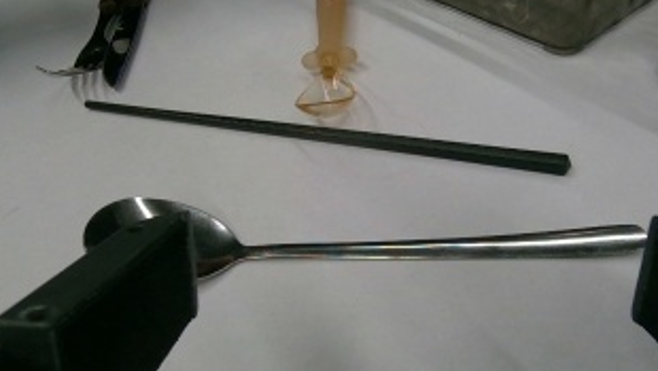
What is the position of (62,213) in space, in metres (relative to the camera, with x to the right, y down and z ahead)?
(-0.114, 0.012, 0.208)

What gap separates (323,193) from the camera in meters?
0.182

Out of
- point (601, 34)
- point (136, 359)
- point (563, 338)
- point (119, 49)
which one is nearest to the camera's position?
point (136, 359)

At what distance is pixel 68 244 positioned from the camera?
0.193 m

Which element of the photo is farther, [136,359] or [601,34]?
[601,34]

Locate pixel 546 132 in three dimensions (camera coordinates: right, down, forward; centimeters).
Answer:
(8.7, -2.1, 17.8)

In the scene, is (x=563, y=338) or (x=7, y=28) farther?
(x=7, y=28)

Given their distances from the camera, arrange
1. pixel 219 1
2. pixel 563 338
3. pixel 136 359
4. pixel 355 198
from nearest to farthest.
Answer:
pixel 136 359 → pixel 563 338 → pixel 355 198 → pixel 219 1

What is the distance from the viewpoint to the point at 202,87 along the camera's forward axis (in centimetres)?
25.3

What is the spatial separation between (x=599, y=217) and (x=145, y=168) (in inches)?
7.38

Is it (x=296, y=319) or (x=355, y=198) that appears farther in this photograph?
(x=355, y=198)

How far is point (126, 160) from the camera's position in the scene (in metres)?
0.223

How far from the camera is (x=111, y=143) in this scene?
0.236 m

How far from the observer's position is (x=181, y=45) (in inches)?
11.42

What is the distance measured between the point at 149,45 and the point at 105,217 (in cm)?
16.8

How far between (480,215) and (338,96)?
9.5 centimetres

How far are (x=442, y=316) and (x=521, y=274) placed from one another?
29 mm

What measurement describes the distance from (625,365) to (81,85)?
296mm

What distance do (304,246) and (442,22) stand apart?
0.156 m

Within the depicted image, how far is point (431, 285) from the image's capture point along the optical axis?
14.5 centimetres

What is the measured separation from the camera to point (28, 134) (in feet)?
0.842

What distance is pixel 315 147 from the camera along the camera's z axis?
20.1cm

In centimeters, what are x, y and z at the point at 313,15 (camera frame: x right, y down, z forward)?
(-0.9, -10.3, 28.4)
